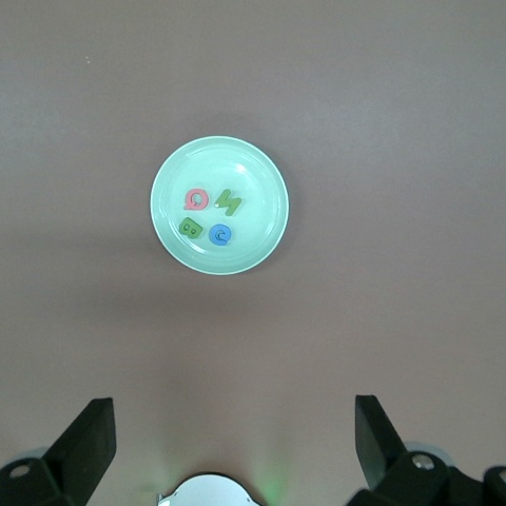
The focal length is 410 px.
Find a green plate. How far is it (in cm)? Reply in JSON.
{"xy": [220, 206], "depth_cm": 60.2}
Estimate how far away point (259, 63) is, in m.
0.566
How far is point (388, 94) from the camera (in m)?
0.568
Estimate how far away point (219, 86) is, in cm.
57.4
